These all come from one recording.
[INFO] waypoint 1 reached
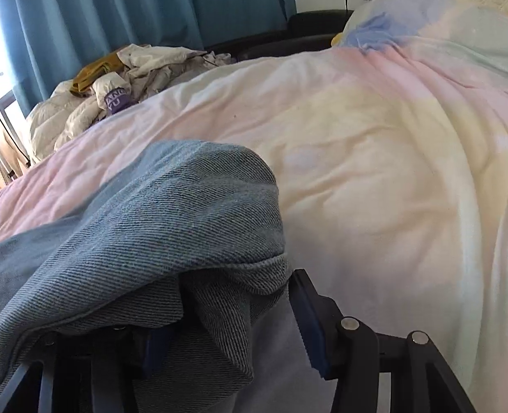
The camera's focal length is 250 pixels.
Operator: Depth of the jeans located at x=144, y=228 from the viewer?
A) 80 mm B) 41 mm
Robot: A) 80 mm
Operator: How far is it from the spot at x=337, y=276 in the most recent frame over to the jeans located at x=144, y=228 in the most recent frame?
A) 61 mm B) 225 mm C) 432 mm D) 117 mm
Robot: D) 117 mm
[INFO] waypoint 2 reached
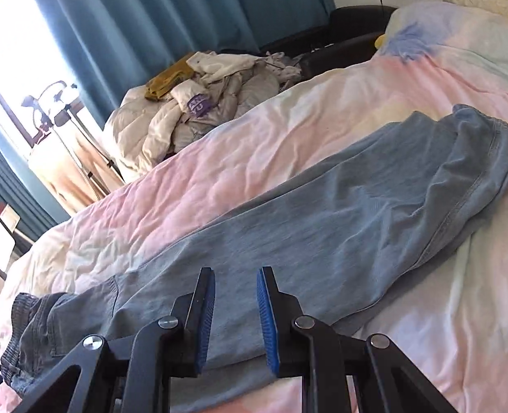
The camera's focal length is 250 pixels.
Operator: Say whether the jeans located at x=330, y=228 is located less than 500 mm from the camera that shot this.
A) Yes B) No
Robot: A) Yes
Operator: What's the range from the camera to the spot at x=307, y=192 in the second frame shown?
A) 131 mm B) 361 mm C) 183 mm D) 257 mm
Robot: B) 361 mm
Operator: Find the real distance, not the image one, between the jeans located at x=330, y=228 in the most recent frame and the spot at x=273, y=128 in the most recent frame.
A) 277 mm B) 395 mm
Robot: A) 277 mm
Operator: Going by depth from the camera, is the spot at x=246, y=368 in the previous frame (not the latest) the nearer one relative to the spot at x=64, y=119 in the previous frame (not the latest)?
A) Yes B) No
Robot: A) Yes
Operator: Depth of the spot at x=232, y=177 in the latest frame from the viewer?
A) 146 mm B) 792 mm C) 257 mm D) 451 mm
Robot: D) 451 mm
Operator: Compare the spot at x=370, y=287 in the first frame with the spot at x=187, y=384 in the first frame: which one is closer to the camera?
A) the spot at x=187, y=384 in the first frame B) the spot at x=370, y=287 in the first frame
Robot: A) the spot at x=187, y=384 in the first frame
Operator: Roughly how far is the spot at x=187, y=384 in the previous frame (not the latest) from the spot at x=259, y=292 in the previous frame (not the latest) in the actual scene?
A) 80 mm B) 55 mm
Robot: B) 55 mm
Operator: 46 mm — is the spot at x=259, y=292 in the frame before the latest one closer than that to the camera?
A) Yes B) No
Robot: B) No
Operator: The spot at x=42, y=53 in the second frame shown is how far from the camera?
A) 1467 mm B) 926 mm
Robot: B) 926 mm
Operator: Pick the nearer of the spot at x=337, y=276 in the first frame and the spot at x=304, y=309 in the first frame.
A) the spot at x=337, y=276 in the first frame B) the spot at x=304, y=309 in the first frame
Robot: B) the spot at x=304, y=309 in the first frame
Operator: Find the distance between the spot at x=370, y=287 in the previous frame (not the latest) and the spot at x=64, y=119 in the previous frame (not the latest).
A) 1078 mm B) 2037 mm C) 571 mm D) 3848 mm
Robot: A) 1078 mm
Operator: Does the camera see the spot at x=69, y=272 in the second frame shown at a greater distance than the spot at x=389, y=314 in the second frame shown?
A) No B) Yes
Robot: B) Yes
